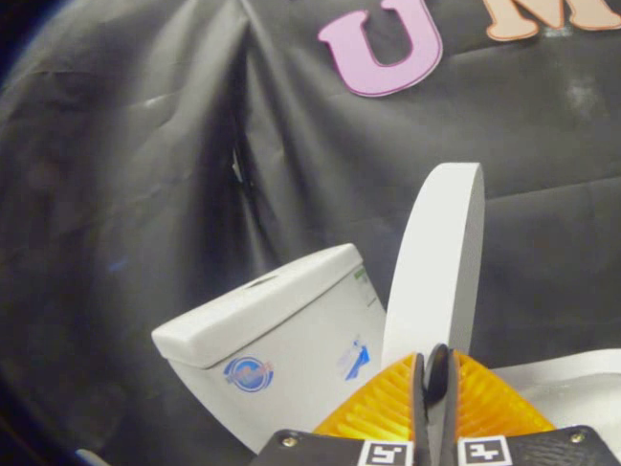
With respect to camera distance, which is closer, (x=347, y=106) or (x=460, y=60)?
(x=460, y=60)

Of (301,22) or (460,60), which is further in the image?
(301,22)

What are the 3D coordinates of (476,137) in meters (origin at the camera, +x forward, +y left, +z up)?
(0.565, -0.334, 0.240)

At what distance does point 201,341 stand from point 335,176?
0.628 meters

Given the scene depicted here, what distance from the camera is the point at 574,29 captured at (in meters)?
0.351

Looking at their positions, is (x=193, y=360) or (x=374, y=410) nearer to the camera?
(x=374, y=410)

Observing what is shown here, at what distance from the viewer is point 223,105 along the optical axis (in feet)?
2.470

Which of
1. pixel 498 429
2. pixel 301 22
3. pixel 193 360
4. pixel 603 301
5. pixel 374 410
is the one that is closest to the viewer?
pixel 498 429

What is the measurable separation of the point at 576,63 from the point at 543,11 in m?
0.174

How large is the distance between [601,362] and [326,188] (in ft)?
2.474

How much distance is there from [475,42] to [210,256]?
78.6 centimetres

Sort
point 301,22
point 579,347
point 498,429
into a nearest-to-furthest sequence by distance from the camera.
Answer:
point 498,429 → point 579,347 → point 301,22

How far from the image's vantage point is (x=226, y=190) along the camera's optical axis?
748 mm

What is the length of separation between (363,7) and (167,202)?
2.377ft

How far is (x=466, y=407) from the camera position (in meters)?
0.081

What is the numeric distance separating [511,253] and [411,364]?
59.6 cm

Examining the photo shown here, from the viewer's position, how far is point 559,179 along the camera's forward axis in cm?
47.2

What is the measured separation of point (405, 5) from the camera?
1.845ft

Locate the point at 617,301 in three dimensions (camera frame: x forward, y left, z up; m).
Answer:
(0.426, -0.652, -0.186)

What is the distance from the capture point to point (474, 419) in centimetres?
7.3

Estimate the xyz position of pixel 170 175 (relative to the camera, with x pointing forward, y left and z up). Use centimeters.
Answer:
(65.6, 33.1, 14.1)

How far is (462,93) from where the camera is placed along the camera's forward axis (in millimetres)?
560

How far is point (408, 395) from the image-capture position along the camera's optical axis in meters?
0.095
